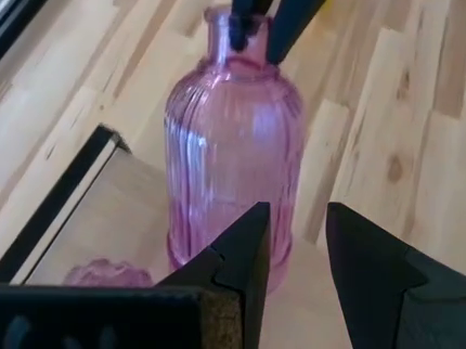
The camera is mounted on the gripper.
fingertip advance needed to reach the pink vase at (x=233, y=108) - 31 mm
the pink vase at (x=233, y=108) left-right relation to gripper - left
